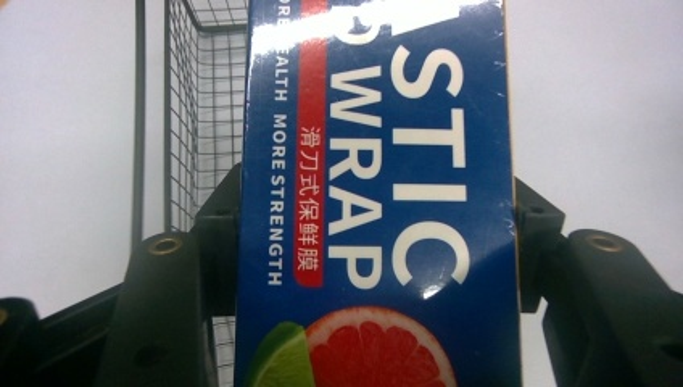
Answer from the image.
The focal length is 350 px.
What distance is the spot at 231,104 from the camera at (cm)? Approximately 26.7 cm.
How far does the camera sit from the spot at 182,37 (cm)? 28.1 cm.
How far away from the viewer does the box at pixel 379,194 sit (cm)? Depth: 5.8 cm.
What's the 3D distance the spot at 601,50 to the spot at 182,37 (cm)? Approximately 36.7 cm.
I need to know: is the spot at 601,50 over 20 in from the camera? no
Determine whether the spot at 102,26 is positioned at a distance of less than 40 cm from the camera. yes
